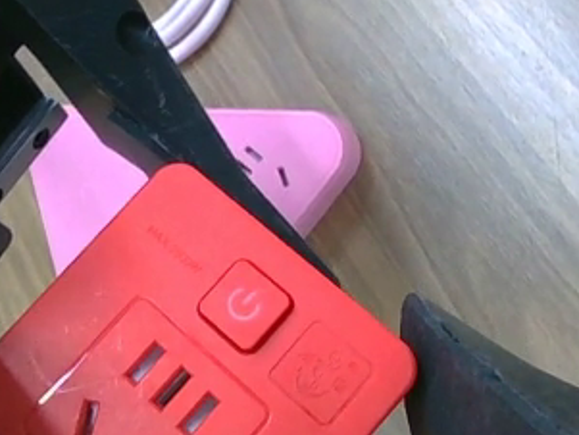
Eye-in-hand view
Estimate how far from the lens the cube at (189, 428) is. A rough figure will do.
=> 5 inches
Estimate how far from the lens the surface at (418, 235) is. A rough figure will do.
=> 11 inches
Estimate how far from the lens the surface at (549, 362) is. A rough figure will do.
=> 10 inches
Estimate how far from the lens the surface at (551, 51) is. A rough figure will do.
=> 11 inches
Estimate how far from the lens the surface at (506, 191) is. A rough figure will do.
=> 11 inches
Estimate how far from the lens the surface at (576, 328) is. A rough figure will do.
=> 10 inches
